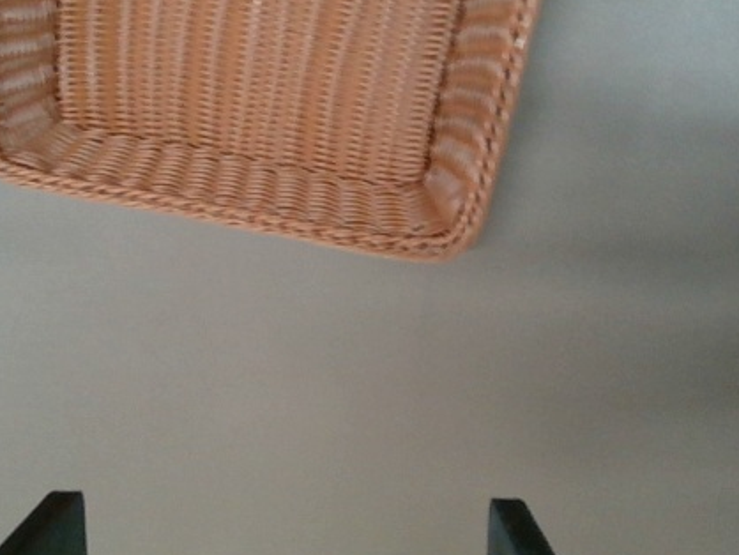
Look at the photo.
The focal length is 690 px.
Quick one: depth of the spot at pixel 609,398? Tell me briefly. About 570 millimetres.
distance camera the spot at pixel 375,334
Tell me briefly. Depth: 551 millimetres.
The spot at pixel 678,142 from the spot at pixel 368,455, distance? Tell me briefly. About 345 millimetres apart.
What's nearer the camera in this picture, the spot at pixel 419,266 or the spot at pixel 699,547? Answer in a sentence. The spot at pixel 419,266 is in front.
How far back is the spot at pixel 368,455 relative to the spot at pixel 678,142, as seen by the camera? Tell me briefly. by 88 millimetres
How much distance separates the camera from the spot at pixel 122,11? Tell me briefly. 463 millimetres, roughly.
How far do you reckon the spot at pixel 419,266 is from the spot at pixel 609,398? Tell me briefly. Around 194 millimetres, point to point.
In three-dimensional space, how far apart are the spot at pixel 122,11 and the spot at pixel 699,547? Tell me briefly. Best guess: 646 millimetres.
